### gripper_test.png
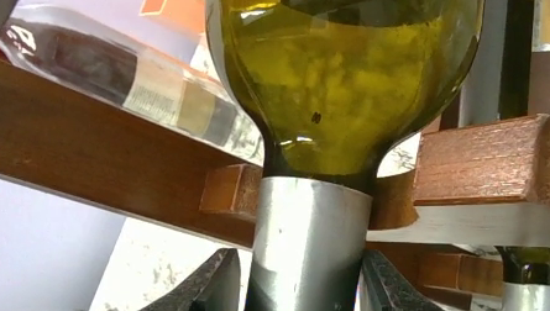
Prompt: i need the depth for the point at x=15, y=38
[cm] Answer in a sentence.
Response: Measured from the camera, the point at x=15, y=38 is 40.7 cm away.

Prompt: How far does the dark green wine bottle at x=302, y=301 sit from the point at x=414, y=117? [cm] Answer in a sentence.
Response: The distance from the point at x=414, y=117 to the dark green wine bottle at x=302, y=301 is 5.0 cm.

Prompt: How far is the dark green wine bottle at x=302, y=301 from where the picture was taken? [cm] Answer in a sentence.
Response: The dark green wine bottle at x=302, y=301 has a depth from the camera of 11.9 cm.

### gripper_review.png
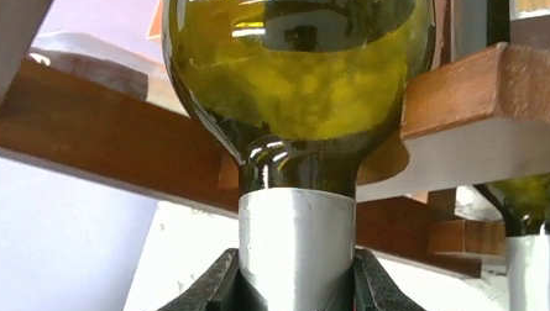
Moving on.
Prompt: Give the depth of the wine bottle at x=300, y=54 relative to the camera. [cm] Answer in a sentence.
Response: Along the camera's viewing axis, the wine bottle at x=300, y=54 is 12.3 cm out.

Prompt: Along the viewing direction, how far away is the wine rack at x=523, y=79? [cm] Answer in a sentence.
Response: The distance between the camera and the wine rack at x=523, y=79 comes out to 10.0 cm.

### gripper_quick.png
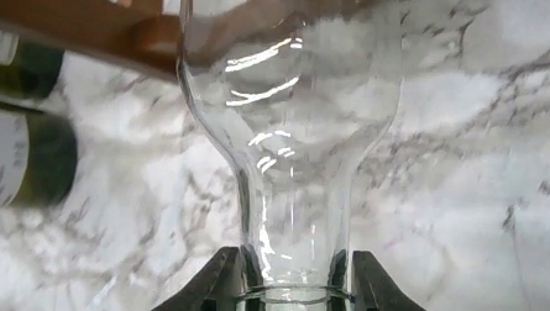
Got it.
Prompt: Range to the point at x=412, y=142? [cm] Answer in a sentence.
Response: The z-distance from the camera to the point at x=412, y=142 is 22.0 cm.

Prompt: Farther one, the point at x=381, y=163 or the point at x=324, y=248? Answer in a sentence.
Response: As for the point at x=381, y=163 and the point at x=324, y=248, the farther away is the point at x=381, y=163.

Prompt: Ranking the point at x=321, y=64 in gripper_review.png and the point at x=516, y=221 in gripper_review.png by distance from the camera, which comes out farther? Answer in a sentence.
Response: Measured from the camera, the farther of the point at x=321, y=64 in gripper_review.png and the point at x=516, y=221 in gripper_review.png is the point at x=516, y=221 in gripper_review.png.

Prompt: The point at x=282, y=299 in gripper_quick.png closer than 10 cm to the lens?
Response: no

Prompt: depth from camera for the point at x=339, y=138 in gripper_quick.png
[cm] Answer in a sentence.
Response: The camera is separated from the point at x=339, y=138 in gripper_quick.png by 14.2 cm.

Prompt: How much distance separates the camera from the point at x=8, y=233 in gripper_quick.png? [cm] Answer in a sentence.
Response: The distance between the lens and the point at x=8, y=233 in gripper_quick.png is 45.7 cm.

